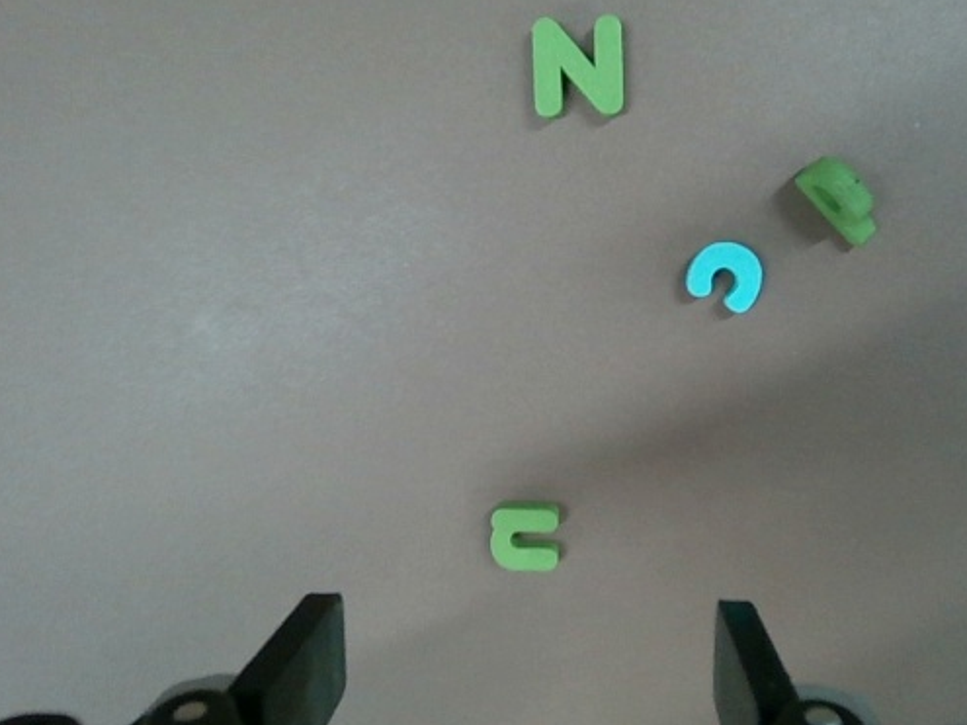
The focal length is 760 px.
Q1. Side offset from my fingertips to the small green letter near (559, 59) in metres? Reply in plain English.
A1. It's 0.005 metres right.

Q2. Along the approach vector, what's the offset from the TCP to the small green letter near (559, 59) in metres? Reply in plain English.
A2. Approximately 0.099 metres.

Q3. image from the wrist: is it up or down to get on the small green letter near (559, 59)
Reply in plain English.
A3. Up, in the camera frame.

